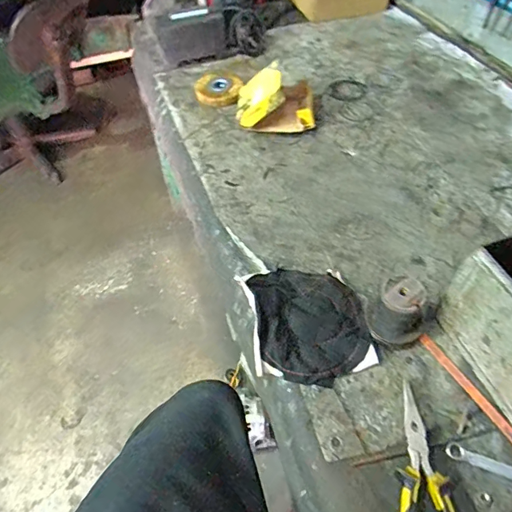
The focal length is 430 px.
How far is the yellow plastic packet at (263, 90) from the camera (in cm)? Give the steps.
Edges: (276, 60), (244, 127)
Actual span across the view ≈ 14.3 cm
Span in pixels = √((276 − 244)² + (127 − 60)²) = 74 px
Depth = focal length × actual span / span in pixels = 430 × 14.3 / 74 = 83.1 cm
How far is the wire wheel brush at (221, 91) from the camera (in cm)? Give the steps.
Edges: (194, 85), (243, 85)
Actual span across the view ≈ 10.3 cm
Span in pixels = 243 − 194 = 49 px
Depth = focal length × actual span / span in pixels = 430 × 10.3 / 49 = 90.4 cm
